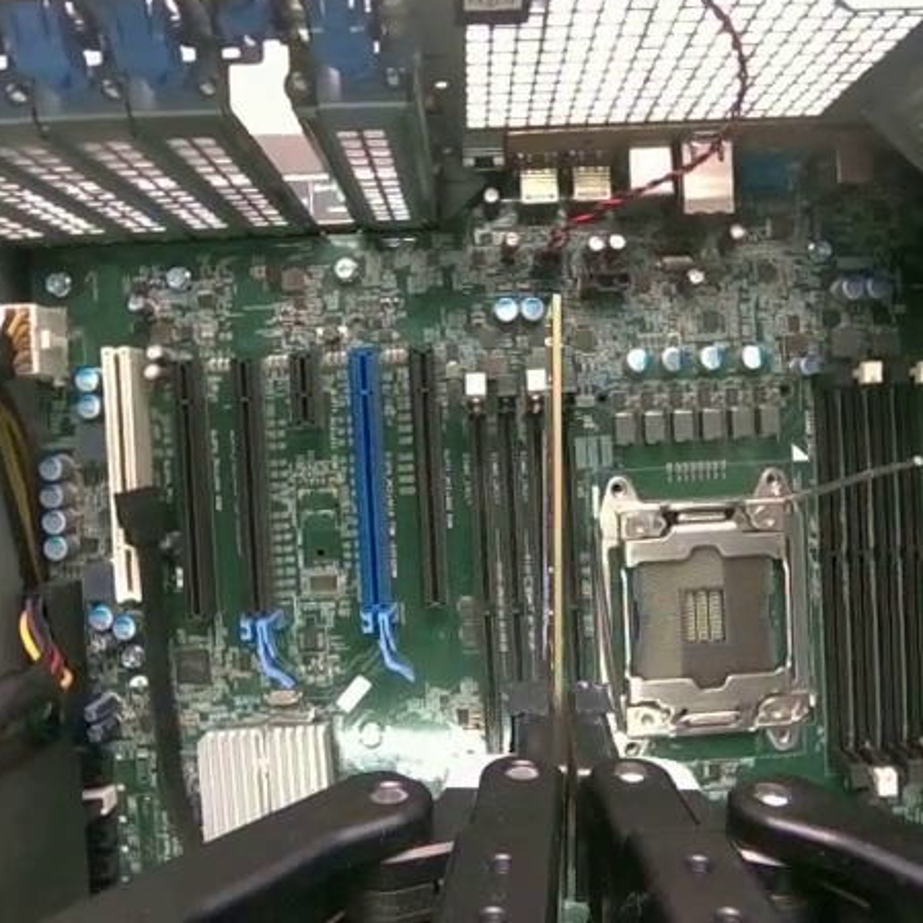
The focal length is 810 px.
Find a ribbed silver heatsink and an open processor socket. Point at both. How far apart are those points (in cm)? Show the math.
Ribbed silver heatsink: at (268, 776), depth ≈ 27.9 cm
Open processor socket: at (702, 603), depth ≈ 29.0 cm
Gap in the image plane ≈ 16.3 cm
Depth gap = 29.0 − 27.9 = 1.1 cm
Straight-line distance = √(gap in the image plane² + depth gap²) = √(16.3² + 1.1²) = 16.3 cm
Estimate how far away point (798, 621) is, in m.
0.293
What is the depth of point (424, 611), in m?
0.288
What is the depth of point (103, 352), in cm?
26.9
